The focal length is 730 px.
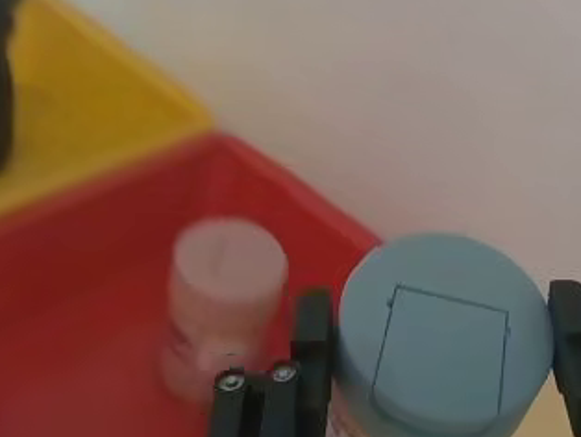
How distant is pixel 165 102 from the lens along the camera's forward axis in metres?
0.450

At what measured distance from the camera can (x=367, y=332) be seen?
0.163 m

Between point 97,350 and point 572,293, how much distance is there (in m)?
0.262

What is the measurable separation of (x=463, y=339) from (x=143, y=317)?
0.823 ft

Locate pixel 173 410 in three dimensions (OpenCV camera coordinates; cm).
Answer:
(-5.1, 8.6, 35.1)

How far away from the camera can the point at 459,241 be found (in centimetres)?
17.2

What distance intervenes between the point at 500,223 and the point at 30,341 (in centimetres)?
23.9

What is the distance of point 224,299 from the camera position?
309 mm

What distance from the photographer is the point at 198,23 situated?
516mm

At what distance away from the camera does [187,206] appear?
414 mm

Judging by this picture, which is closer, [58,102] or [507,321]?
[507,321]

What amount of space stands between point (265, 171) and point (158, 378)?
11.8 centimetres

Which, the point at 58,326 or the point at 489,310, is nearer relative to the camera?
the point at 489,310

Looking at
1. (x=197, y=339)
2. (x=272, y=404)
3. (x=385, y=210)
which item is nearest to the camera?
(x=272, y=404)

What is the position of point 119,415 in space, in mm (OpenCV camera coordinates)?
(-74, 86, 347)

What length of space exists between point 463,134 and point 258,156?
11.5 centimetres

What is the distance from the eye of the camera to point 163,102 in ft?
1.481

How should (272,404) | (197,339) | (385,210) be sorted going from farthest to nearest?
(385,210)
(197,339)
(272,404)

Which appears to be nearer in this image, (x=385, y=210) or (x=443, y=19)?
(x=443, y=19)

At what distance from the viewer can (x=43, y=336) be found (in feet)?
1.180

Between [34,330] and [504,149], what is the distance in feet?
0.801

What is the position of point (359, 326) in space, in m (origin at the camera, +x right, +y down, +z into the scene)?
(0.016, 0.024, 0.163)

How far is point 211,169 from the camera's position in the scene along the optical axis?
0.415 metres
